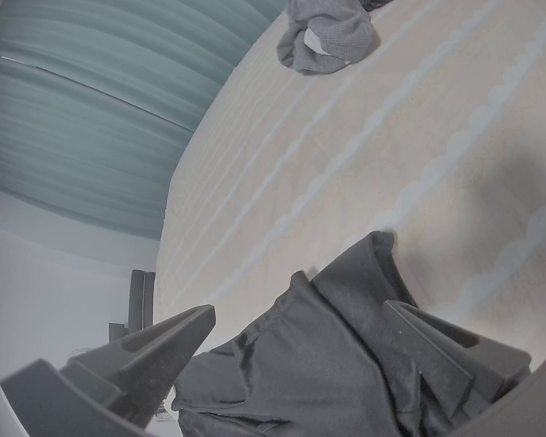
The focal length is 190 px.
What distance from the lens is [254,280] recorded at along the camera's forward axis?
0.747 feet

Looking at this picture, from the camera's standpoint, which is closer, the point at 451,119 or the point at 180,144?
the point at 451,119

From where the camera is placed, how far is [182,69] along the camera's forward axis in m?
0.978

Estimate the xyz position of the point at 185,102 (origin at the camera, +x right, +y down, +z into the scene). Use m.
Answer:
(-0.649, -0.824, 1.163)

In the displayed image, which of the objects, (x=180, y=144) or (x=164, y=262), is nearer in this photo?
(x=164, y=262)

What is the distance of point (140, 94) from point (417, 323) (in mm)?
1664

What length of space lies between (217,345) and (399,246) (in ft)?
0.991

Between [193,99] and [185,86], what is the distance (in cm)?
11.5

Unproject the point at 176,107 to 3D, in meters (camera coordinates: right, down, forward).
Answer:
(-0.722, -0.799, 1.173)

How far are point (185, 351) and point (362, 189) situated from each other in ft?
0.518

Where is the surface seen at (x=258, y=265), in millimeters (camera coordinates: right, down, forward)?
(-19, 58, 228)

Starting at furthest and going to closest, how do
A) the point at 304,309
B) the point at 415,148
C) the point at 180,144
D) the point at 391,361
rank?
the point at 180,144, the point at 304,309, the point at 415,148, the point at 391,361

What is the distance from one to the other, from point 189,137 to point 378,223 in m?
1.606

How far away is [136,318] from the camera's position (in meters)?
1.665

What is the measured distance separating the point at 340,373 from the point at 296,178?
0.191 metres

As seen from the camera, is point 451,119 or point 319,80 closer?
point 451,119

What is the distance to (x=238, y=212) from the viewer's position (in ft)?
0.998

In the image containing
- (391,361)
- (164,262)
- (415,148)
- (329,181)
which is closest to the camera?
(391,361)

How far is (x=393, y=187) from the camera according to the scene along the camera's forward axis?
12.2 centimetres

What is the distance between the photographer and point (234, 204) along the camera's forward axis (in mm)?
320

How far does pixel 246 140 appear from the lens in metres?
0.363

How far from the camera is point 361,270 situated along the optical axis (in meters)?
0.110

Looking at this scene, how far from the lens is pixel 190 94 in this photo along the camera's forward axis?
44.32 inches
